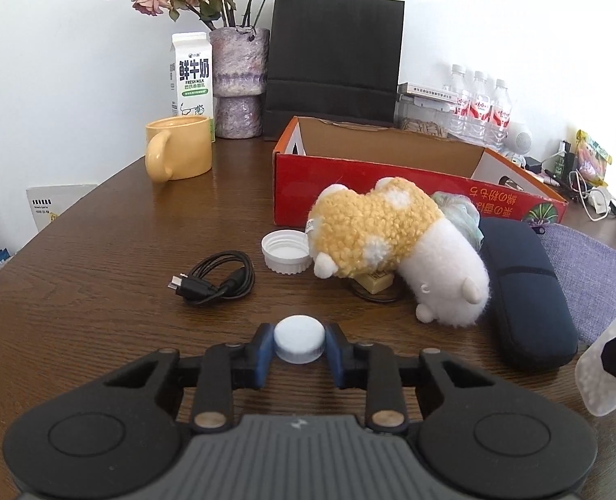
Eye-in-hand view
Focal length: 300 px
In this photo, does the point at 184,309 lie less than 30 cm from the point the shot was taken from? Yes or no?
Yes.
Estimate the camera's range to the point at 397,339. (Unit: centimeters)
18.1
Depth reading at the point at 144,225 (centimeters)?
27.7
What's the as-the-crow-flies distance from the point at 382,241 to the point at 184,309 (centimeters)?
13.6
From the camera, how far is the point at 85,71 (centimeters)?
57.2
How far is it from the point at 44,231 over to the point at 397,339 (centimeters)?
38.1
Which one is more in the foreground, the point at 44,231 or the point at 382,241?
point at 382,241
